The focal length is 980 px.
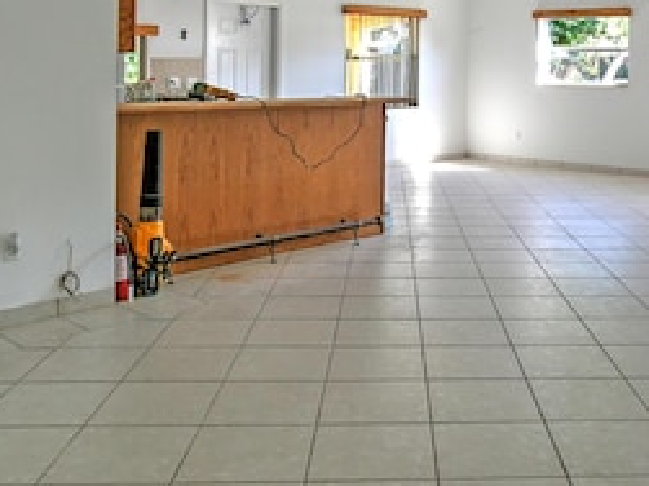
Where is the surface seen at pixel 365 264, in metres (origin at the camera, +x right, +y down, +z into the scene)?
(0.26, 0.13, 5.93)

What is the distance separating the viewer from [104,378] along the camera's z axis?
3764 mm

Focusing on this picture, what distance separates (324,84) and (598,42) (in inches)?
130

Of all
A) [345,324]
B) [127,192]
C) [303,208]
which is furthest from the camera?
[303,208]

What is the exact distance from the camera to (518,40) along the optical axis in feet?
40.1

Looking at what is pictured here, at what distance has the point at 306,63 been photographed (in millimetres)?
11185

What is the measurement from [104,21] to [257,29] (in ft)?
20.4

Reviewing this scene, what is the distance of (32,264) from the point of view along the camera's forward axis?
458 centimetres

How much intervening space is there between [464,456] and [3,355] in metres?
2.08

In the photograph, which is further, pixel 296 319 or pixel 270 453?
pixel 296 319

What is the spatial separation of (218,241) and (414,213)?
2.64 meters

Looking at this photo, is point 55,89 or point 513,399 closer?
point 513,399

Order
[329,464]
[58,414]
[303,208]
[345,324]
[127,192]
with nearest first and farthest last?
[329,464], [58,414], [345,324], [127,192], [303,208]

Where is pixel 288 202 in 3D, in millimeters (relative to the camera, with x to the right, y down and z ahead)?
(-218, -260, 6327)

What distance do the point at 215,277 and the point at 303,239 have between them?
1.00 m

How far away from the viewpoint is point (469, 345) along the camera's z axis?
410 centimetres

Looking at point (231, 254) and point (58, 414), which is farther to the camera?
point (231, 254)

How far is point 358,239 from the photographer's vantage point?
22.3ft

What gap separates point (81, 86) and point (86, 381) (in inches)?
61.5

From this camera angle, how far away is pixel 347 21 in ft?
37.8

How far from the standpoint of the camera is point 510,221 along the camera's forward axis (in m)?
7.69

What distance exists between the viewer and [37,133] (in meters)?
4.51

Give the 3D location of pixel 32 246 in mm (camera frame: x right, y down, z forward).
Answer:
(-1294, 13, 4577)
